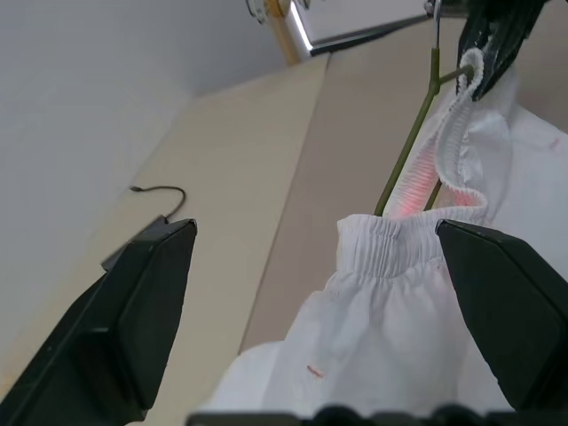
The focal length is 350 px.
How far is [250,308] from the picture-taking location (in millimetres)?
365

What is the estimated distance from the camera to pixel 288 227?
431mm

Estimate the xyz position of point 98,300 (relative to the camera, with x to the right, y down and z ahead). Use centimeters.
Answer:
(-3.4, 1.6, 6.3)

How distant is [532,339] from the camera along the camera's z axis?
0.07 m

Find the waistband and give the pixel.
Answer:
(390, 248)

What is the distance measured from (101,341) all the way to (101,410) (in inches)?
0.56

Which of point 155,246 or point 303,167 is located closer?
point 155,246

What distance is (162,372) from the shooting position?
0.248 ft

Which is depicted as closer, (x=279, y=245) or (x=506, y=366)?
(x=506, y=366)

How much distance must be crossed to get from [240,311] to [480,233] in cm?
31.3

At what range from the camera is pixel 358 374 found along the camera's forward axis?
21.3cm

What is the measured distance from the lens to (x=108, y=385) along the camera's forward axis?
63mm

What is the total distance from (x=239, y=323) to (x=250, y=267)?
7.3 centimetres

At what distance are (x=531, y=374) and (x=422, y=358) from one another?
6.24 inches

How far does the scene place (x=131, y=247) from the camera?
0.248 ft

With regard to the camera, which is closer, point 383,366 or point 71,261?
point 383,366

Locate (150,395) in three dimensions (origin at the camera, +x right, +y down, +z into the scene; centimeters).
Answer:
(-2.7, 3.7, 7.1)

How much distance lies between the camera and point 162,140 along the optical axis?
2.615 ft
